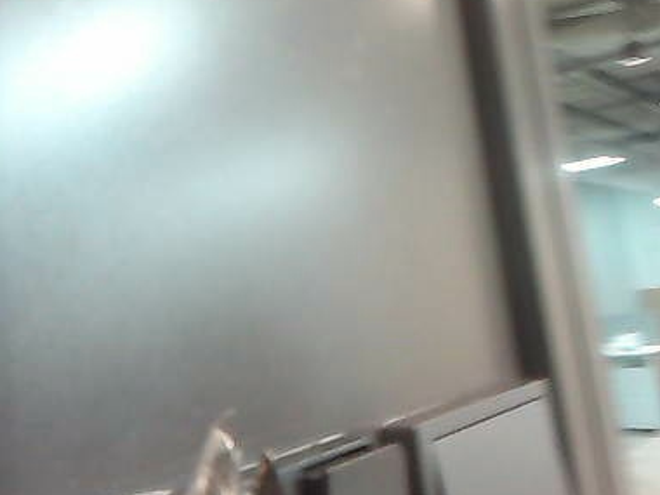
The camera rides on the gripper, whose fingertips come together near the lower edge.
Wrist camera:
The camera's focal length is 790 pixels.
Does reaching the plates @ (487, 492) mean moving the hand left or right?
right
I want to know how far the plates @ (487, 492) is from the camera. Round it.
~20 centimeters
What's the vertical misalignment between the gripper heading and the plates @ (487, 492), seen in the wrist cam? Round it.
down by 9 centimeters
